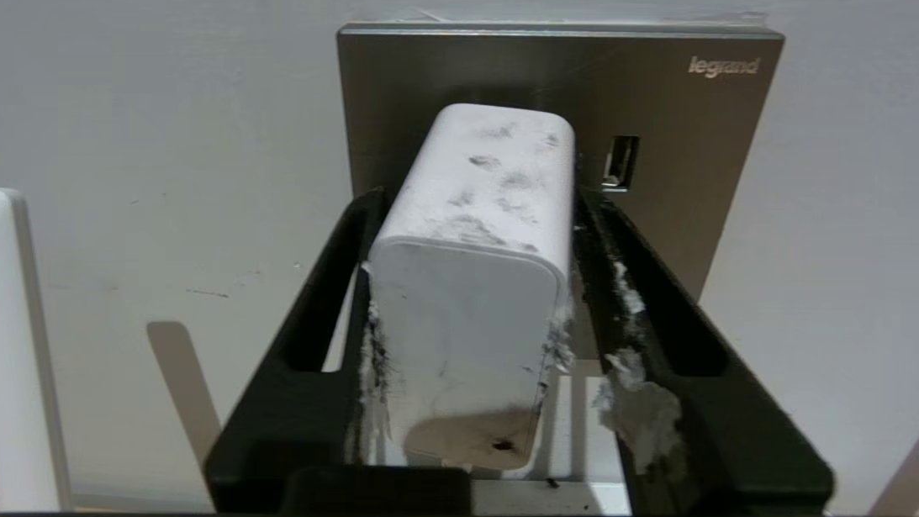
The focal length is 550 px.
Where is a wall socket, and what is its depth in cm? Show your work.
Position in the image: (679, 167)
Opposite edges: (337, 46), (742, 167)
Apparent span = √((742 - 337)² + (167 - 46)²) = 423 px
Physical span ≈ 9.2 cm
Depth = focal length · physical span / apparent span = 550 · 9.2 / 423 = 12.0 cm
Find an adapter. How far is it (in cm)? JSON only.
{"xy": [477, 276], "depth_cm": 8.8}
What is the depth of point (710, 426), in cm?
6.9
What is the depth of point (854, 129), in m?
0.123
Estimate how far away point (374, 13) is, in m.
0.118
